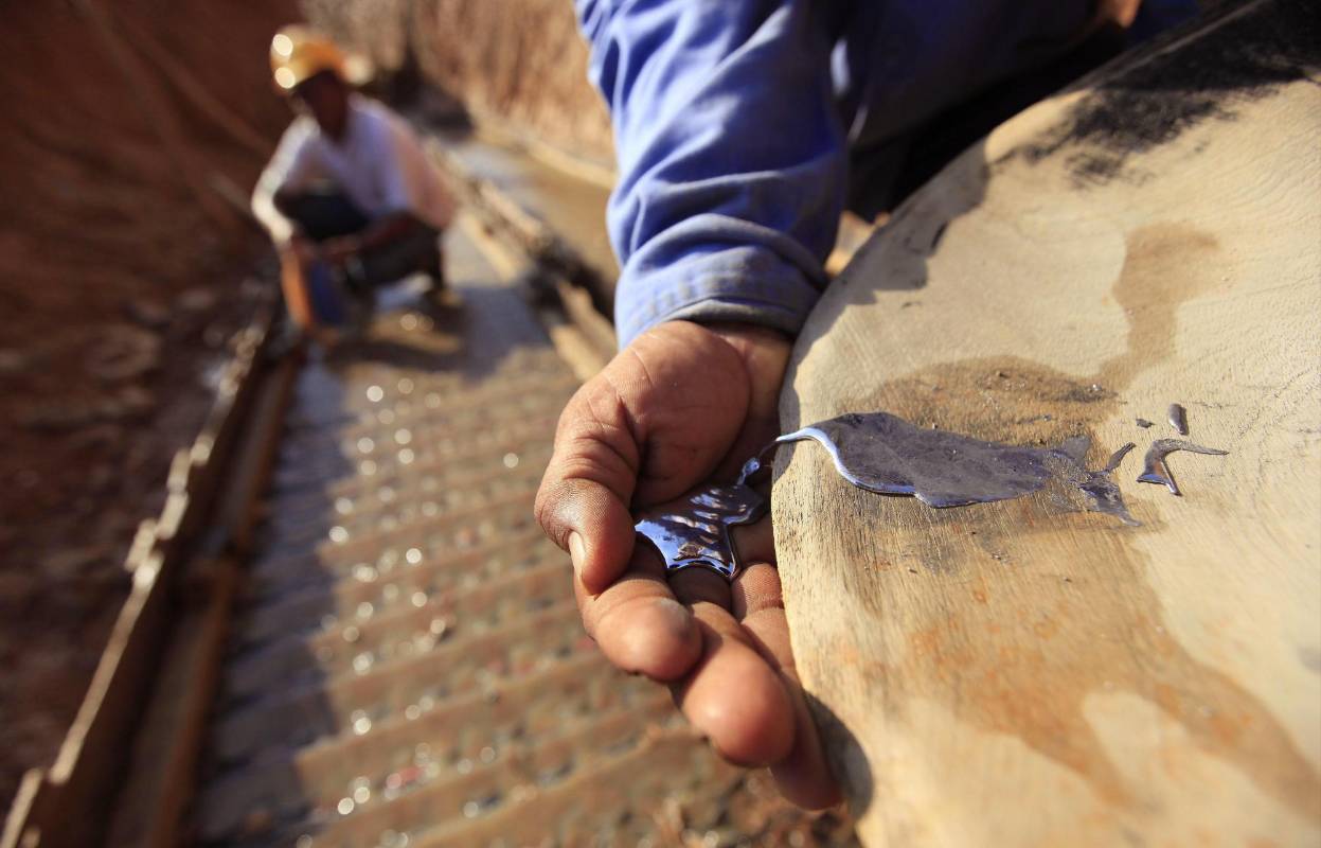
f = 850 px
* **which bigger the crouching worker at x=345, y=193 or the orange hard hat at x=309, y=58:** the crouching worker
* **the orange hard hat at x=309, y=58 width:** 0.19 meters
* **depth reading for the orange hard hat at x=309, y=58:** 2.40 meters
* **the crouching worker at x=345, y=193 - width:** 0.57 meters
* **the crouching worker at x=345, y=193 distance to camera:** 2.63 meters
